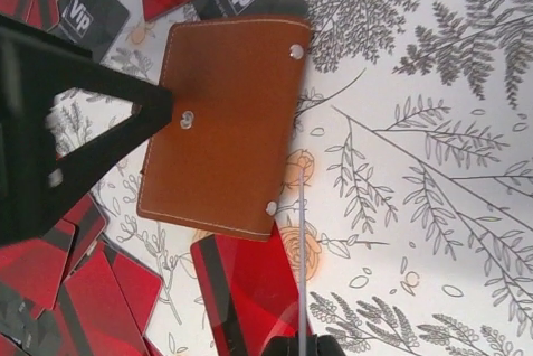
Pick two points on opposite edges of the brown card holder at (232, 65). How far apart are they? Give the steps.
True span ≈ 10.4 cm
Opposite edges: (202, 229), (243, 17)
Apparent span = sqrt((243 - 202)^2 + (229 - 17)^2) = 216 px
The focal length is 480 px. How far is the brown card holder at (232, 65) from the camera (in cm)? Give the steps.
Depth = focal length * true span / apparent span = 480 * 10.4 / 216 = 23.1 cm
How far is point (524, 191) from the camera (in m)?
0.181
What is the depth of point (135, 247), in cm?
27.2
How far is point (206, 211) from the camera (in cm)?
23.0
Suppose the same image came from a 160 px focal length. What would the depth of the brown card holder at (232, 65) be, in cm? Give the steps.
Depth = focal length * true span / apparent span = 160 * 10.4 / 216 = 7.7 cm
